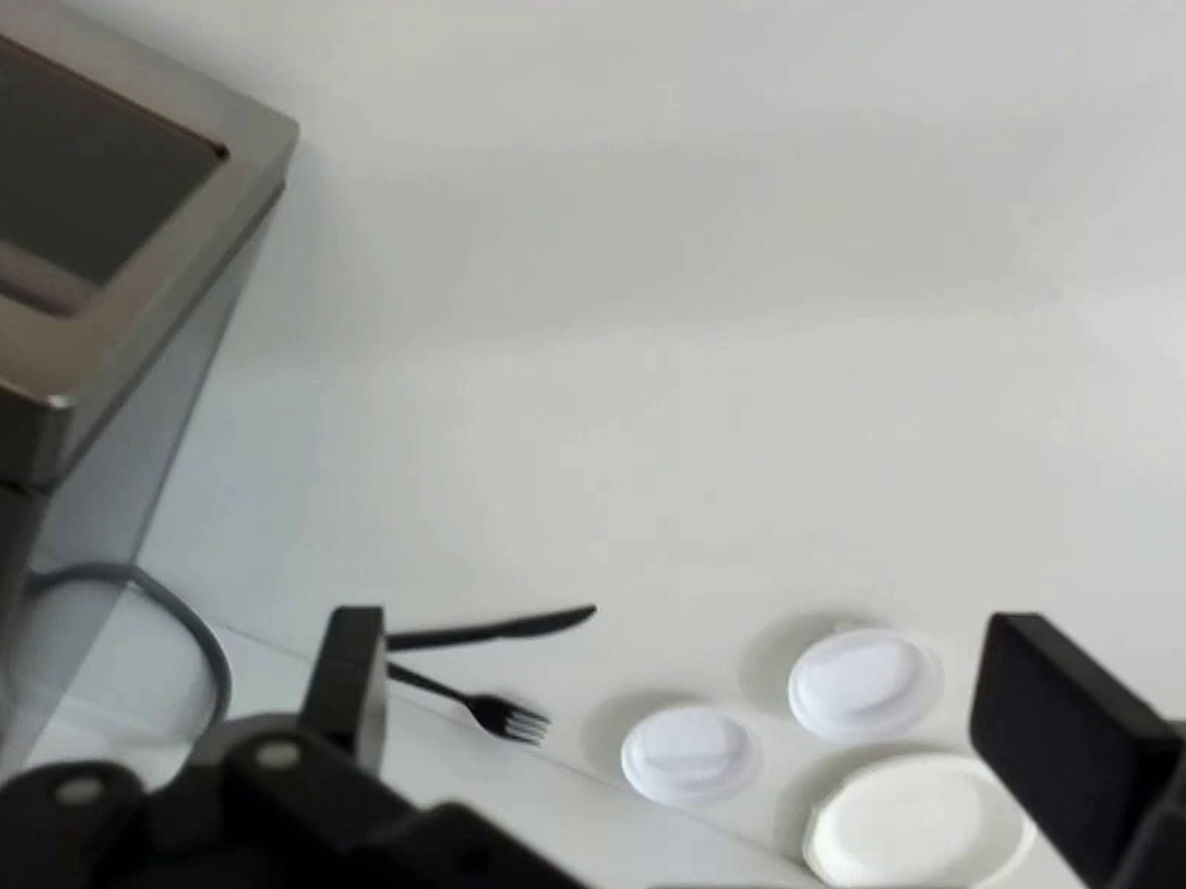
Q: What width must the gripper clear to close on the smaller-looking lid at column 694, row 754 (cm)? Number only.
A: 9.0
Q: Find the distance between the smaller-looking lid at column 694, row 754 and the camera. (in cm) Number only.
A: 72.6
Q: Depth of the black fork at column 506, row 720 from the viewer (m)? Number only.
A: 0.718
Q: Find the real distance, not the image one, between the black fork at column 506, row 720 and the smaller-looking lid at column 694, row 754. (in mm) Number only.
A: 127
